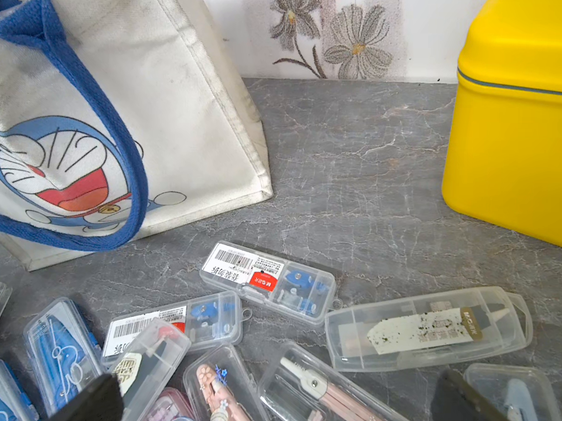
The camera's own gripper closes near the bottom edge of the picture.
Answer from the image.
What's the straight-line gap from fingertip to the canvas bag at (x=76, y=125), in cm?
22.3 centimetres.
